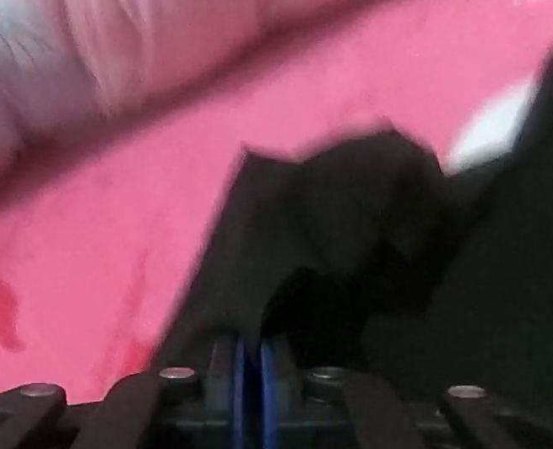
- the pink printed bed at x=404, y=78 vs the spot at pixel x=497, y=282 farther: The pink printed bed at x=404, y=78
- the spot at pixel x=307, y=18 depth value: 0.379 m
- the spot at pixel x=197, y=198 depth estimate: 0.336 m
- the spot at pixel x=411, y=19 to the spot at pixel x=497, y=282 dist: 0.203 m
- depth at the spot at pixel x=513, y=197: 0.219 m
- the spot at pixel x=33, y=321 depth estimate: 0.338 m
